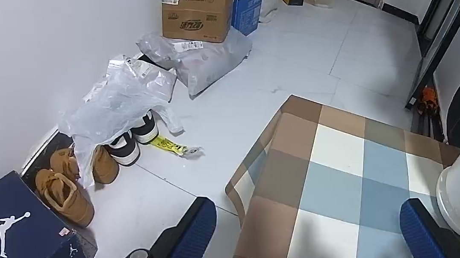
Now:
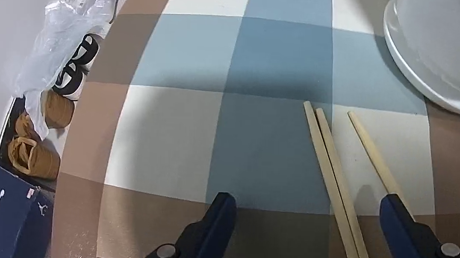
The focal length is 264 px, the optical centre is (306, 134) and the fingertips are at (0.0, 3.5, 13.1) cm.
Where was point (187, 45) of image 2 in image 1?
[333, 191]
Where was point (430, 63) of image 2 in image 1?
out of view
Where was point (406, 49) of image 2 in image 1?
[449, 206]
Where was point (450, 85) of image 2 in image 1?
out of view
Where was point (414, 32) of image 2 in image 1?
[455, 197]
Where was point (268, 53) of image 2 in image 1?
[379, 205]
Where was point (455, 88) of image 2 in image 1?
out of view
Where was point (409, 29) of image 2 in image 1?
[452, 195]
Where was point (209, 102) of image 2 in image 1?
[351, 229]
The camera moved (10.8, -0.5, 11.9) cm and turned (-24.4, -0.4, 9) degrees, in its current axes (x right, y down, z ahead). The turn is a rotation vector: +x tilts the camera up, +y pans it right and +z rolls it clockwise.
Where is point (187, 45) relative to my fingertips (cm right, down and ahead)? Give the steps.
In image 1: (333, 191)
Lens distortion: too large to triangulate
Depth ≈ 15.4 cm
Right of the camera ≈ -7.9 cm
Down from the camera ≈ -5.8 cm
Offset = (right, down, depth) − fingertips = (-7.9, -5.8, 15.4) − (0.0, 3.5, 13.1) = (-7.9, -9.3, 2.3) cm
If I closed now, would that point be between the fingertips? no
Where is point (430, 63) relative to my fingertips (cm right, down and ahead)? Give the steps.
In image 1: out of view, so can't triangulate
Depth ≈ 14.1 cm
Right of the camera ≈ 7.3 cm
Down from the camera ≈ -4.2 cm
Offset = (right, down, depth) − fingertips = (7.3, -4.2, 14.1) − (0.0, 3.5, 13.1) = (7.3, -7.7, 1.0) cm
If I closed now, would that point be between the fingertips? no
